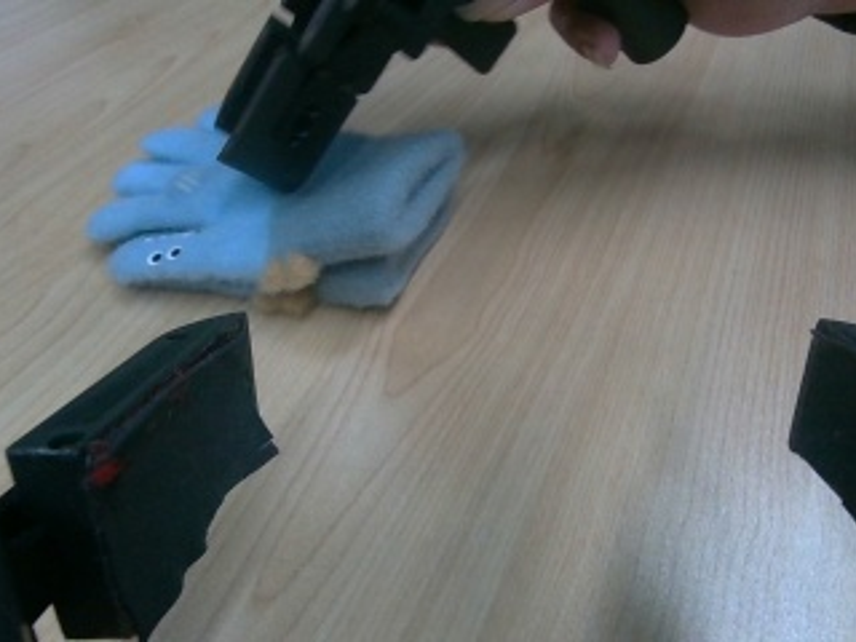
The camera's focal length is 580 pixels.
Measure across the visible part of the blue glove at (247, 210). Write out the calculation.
True size ≈ 11.9 cm
Edges: (112, 200), (443, 226)
Apparent size = √((443 − 112)² + (226 − 200)²) = 332 px
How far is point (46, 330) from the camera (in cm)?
18.6
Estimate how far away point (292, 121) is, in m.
0.170
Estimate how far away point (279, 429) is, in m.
0.158
